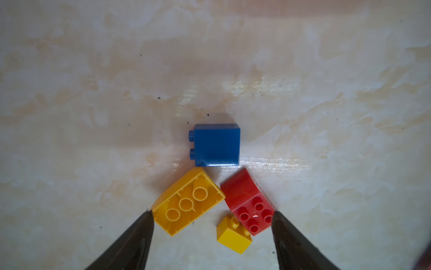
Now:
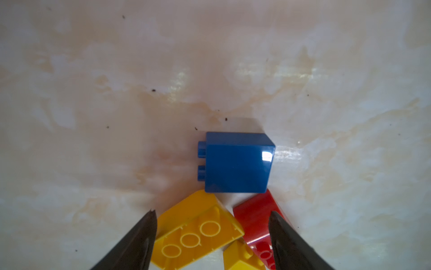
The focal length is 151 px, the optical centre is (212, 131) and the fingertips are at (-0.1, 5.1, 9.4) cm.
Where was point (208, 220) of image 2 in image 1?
[198, 186]
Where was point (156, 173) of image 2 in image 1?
[161, 158]
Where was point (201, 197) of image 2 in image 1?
[193, 171]
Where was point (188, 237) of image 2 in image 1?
[184, 201]
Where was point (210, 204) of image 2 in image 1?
[199, 173]
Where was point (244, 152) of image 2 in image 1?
[220, 135]
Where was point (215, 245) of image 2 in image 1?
[204, 208]
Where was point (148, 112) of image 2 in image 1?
[155, 113]
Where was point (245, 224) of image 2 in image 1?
[230, 196]
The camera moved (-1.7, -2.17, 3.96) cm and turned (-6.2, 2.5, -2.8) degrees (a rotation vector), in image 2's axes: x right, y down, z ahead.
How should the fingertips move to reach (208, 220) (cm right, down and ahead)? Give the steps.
In image 1: (198, 186)
Lens distortion: small
Without the rotation = (198, 186) rotated by (6.2, -2.5, 2.8) degrees = (190, 167)
Disparity in y = 167 − 220 = -53 px
Pixels from centre = 167 − 131 = 36 px
Depth = (focal length × move down − pixels from centre × move ahead) / disparity = (151 × (-2.17) − 36 × 3.96) / (-53) = (-327.67 − 142.56) / (-53) = -470.23 / (-53) = 8.9 cm
Right of the camera ≈ -0.2 cm
Down from the camera ≈ 4.9 cm
Offset = (right, down, depth) − fingertips = (-0.2, 4.9, 8.9) − (-0.1, 5.1, 9.4) = (-0.1, -0.2, -0.5) cm
Between the fingers? yes
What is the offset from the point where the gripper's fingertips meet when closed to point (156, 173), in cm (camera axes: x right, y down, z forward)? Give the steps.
In image 1: (161, 158)
Lens distortion: small
Without the rotation = (161, 158) rotated by (6.2, -2.5, 2.8) degrees = (153, 139)
Disparity in y = 139 − 173 = -34 px
Pixels from centre = 139 − 131 = 8 px
Depth = (focal length × move down − pixels from centre × move ahead) / disparity = (151 × (-2.17) − 8 × 3.96) / (-34) = (-327.67 − 31.68) / (-34) = -359.35 / (-34) = 10.6 cm
Right of the camera ≈ -3.9 cm
Down from the camera ≈ 2.7 cm
Offset = (right, down, depth) − fingertips = (-3.9, 2.7, 10.6) − (-0.1, 5.1, 9.4) = (-3.8, -2.4, 1.2) cm
Between the fingers? no
